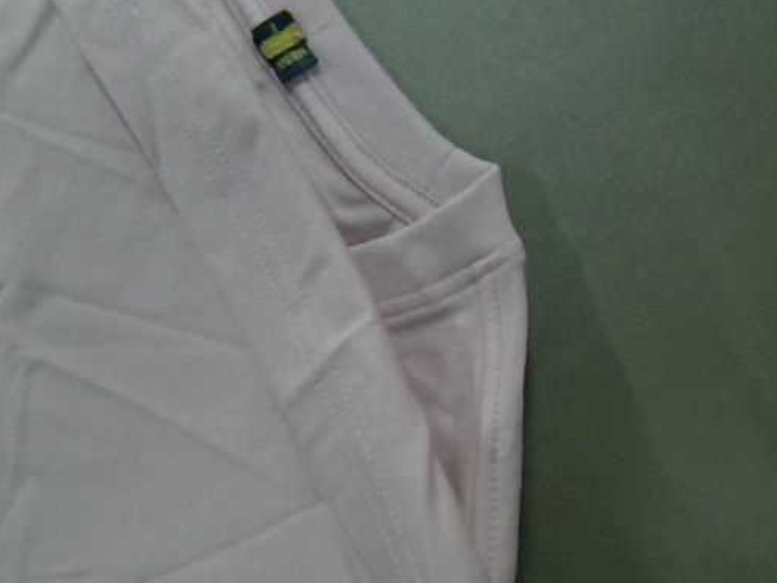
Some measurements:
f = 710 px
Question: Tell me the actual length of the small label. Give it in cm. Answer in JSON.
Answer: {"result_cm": 1.8}

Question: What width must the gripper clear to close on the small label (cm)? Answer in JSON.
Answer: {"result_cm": 1.3}

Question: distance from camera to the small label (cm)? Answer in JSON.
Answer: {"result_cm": 19.0}

